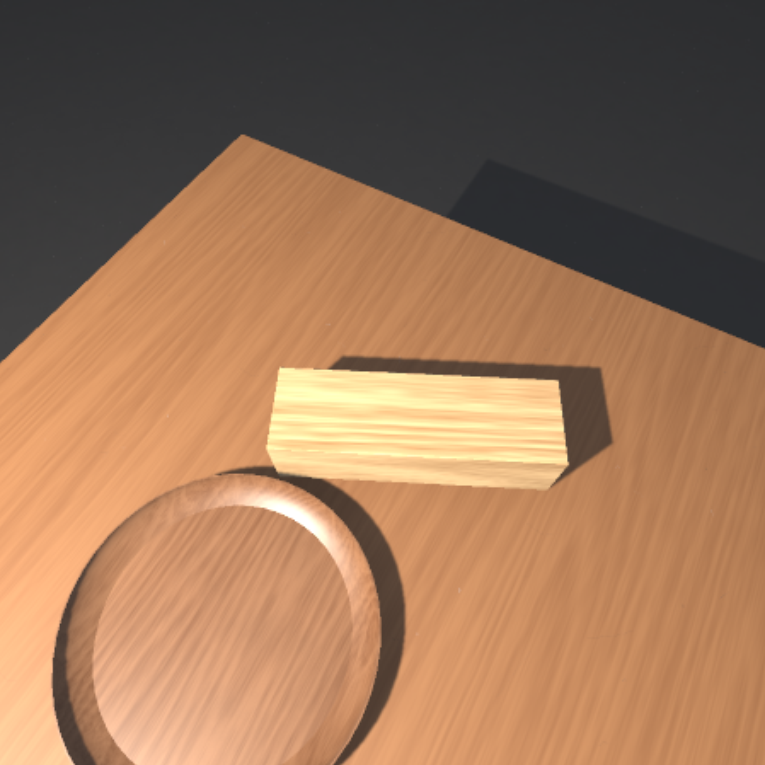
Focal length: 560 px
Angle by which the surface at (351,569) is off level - 33 degrees
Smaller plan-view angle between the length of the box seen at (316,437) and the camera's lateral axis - 3 degrees
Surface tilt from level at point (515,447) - 0 degrees
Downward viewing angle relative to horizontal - 61 degrees
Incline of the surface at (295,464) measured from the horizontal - 90 degrees
